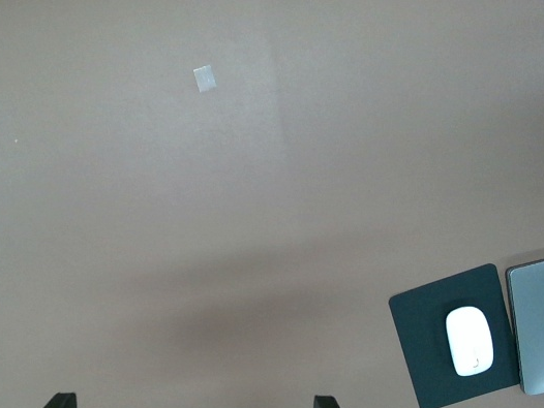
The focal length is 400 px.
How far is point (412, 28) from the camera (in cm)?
51.4
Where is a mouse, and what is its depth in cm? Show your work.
Pixel: (467, 327)
Endpoints: (449, 344), (490, 336)
Apparent size = √((490 - 449)² + (344 - 336)²) = 42 px
Physical size ≈ 6.0 cm
Distance from the camera = focal length · physical size / apparent size = 400 · 6.0 / 42 = 57.1 cm
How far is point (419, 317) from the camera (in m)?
0.598
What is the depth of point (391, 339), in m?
0.608
